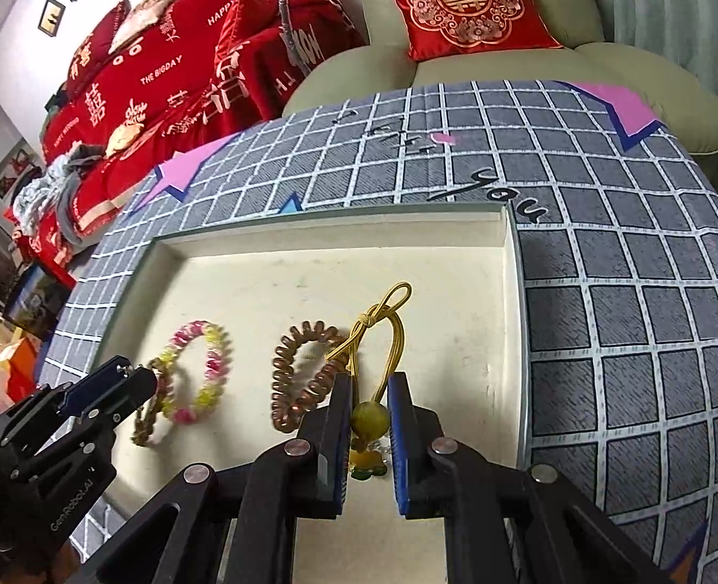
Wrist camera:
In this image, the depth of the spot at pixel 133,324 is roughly 24 cm.
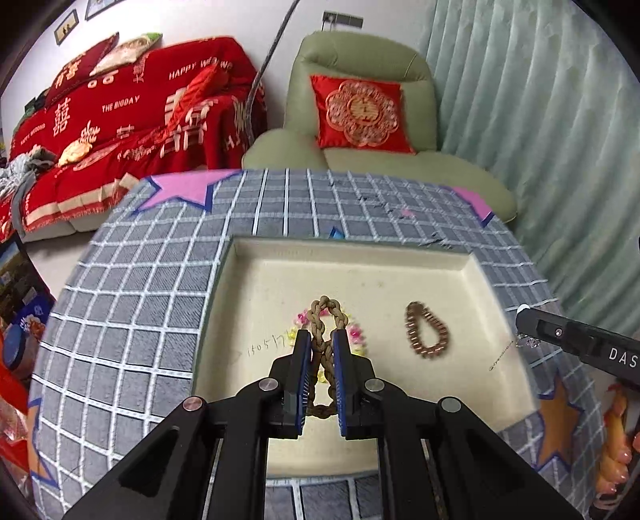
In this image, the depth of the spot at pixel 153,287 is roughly 22 cm.
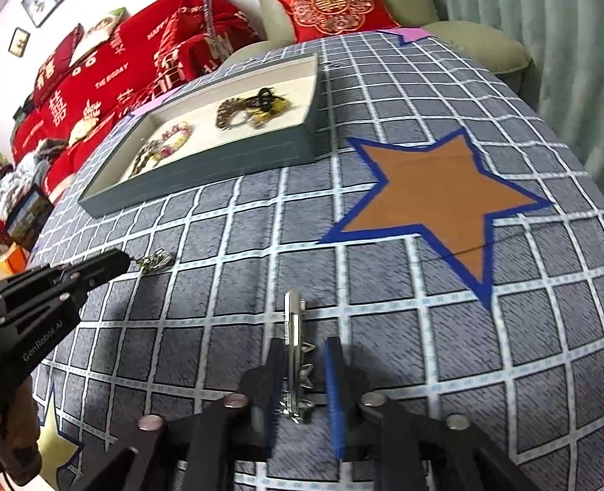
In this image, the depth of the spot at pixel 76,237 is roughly 28 cm.
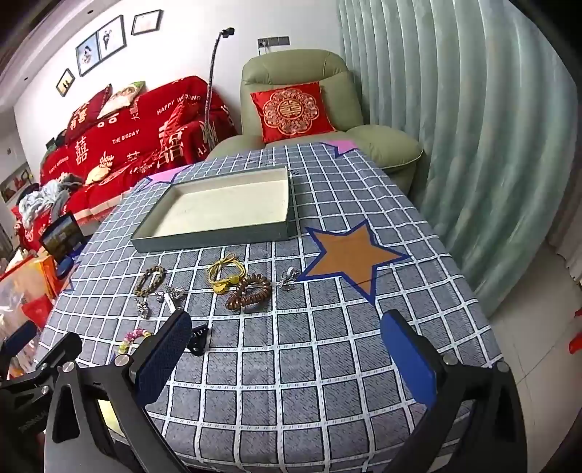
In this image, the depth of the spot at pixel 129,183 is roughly 107 cm.
